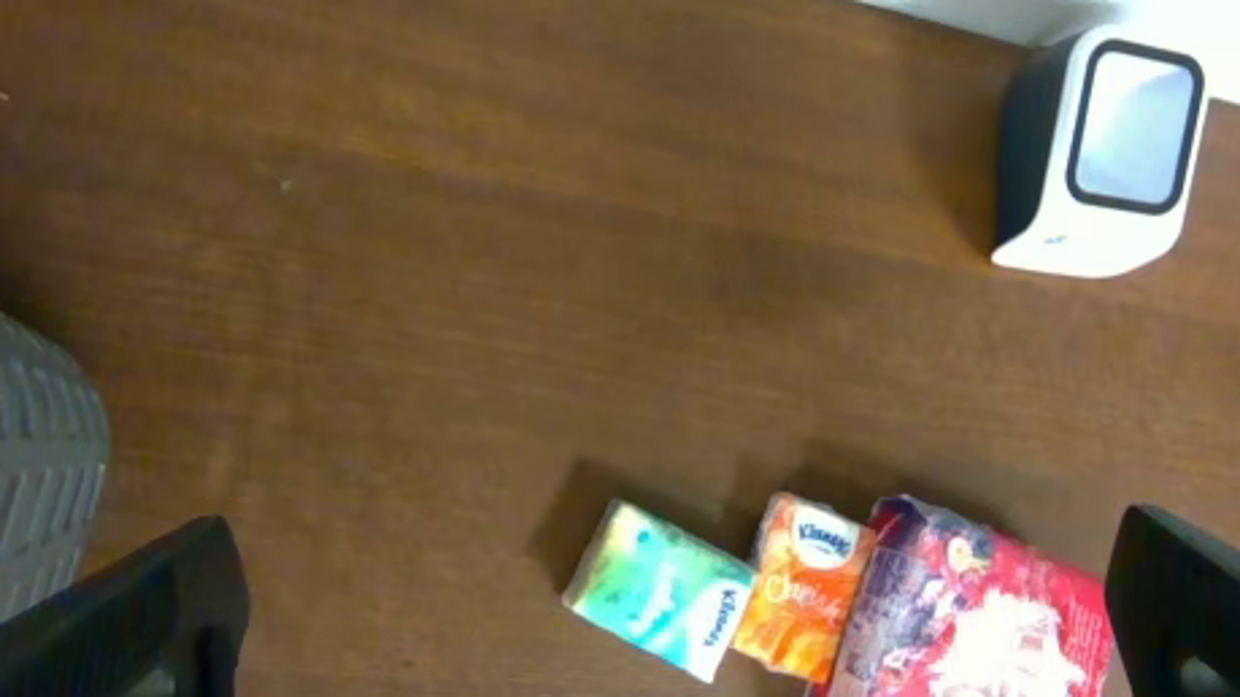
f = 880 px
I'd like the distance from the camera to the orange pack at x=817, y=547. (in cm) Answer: 42.4 centimetres
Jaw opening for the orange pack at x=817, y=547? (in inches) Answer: 1.9 inches
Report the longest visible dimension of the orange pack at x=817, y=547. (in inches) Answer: 3.0 inches
